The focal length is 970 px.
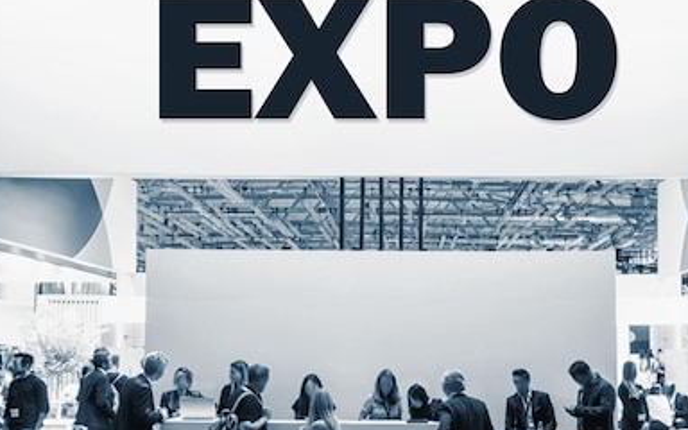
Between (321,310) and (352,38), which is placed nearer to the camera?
(352,38)

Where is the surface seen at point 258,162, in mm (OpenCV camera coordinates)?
(-513, -319, 5861)

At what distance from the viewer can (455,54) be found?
588cm

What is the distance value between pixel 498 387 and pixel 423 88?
4.59 m

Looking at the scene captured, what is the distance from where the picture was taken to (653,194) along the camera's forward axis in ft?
66.6

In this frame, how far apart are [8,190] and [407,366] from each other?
4773 mm

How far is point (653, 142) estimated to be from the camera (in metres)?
5.81

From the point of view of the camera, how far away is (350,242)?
96.1 feet

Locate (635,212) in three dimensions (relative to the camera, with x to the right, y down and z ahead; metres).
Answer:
(6.83, -0.06, 22.41)

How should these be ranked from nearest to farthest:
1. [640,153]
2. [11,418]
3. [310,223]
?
[640,153] < [11,418] < [310,223]

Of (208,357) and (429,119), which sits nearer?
(429,119)

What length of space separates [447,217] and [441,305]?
14.9 m

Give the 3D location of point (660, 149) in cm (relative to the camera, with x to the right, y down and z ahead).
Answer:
(192, -40, 580)

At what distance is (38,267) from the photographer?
45.1ft

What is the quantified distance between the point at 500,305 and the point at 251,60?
4.69 metres

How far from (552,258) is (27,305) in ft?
57.8

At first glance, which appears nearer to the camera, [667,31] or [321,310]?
[667,31]

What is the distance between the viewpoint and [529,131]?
5.83m

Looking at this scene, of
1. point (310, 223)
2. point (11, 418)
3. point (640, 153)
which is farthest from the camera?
point (310, 223)

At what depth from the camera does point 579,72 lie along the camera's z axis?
5853 millimetres

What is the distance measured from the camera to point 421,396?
821 centimetres

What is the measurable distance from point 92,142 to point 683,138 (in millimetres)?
3586

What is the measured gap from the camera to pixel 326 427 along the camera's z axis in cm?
666
